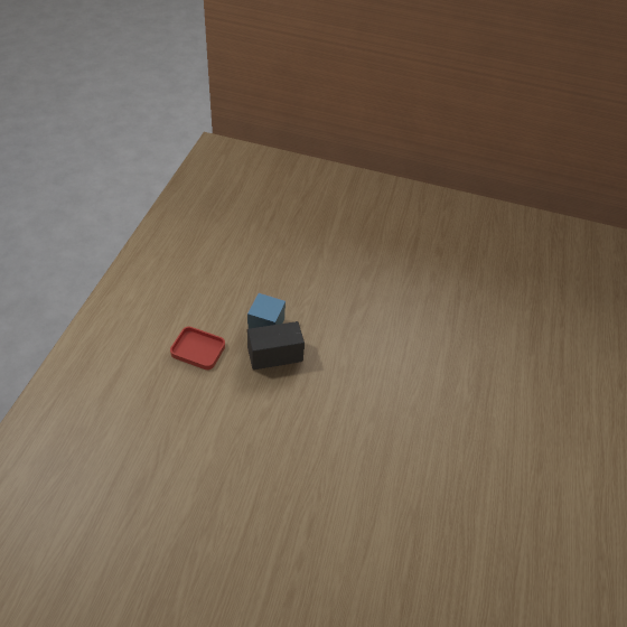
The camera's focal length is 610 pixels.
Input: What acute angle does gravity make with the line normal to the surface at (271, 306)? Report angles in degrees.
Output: 0 degrees
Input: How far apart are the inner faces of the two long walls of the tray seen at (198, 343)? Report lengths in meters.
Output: 0.051 metres
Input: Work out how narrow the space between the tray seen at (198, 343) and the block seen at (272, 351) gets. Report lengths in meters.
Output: 0.034 metres
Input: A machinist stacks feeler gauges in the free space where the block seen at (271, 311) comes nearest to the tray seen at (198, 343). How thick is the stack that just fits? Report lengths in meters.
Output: 0.042 metres
